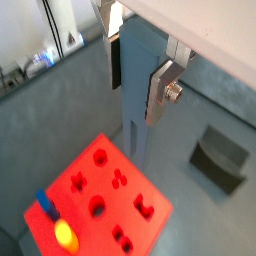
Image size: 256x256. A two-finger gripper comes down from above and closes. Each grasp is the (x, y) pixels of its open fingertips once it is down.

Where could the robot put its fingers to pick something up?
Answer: [[40, 217], [57, 198]]

